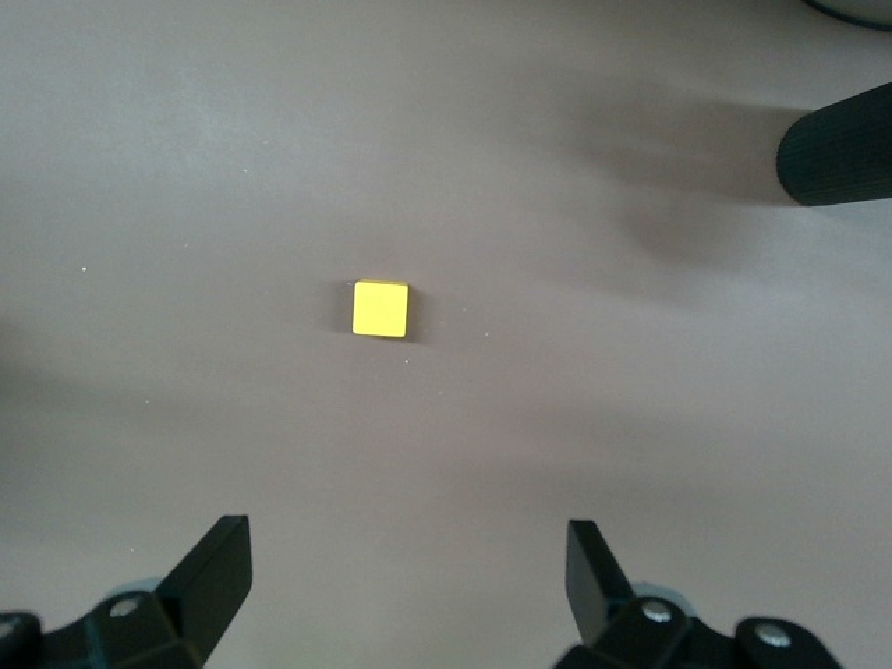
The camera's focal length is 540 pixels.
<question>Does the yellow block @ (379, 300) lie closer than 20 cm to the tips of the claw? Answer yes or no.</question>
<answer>No</answer>
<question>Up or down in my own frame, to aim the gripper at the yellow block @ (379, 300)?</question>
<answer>Up</answer>
